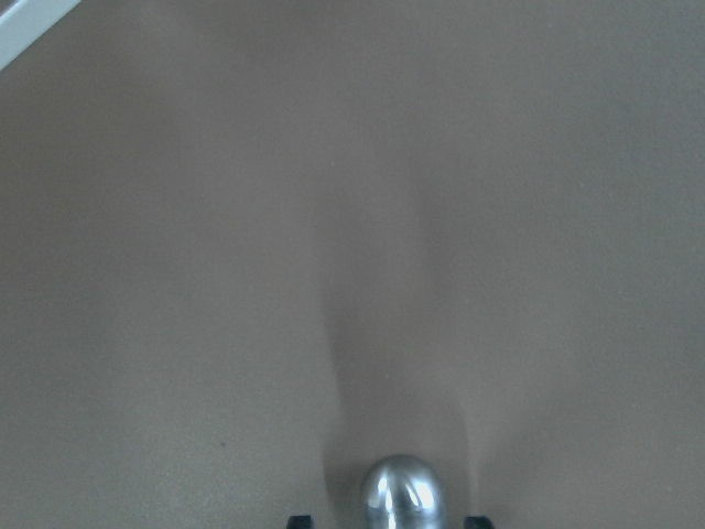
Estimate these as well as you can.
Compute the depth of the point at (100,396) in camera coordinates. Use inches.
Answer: It's 6.5 inches away.
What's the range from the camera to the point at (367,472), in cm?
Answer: Somewhere near 15.7 centimetres.
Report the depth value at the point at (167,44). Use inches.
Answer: Close to 5.8 inches.
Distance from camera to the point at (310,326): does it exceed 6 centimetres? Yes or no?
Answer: yes
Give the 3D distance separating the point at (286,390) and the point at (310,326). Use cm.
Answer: Best guess: 2.2 centimetres.
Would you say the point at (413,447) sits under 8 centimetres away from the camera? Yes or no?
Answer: no
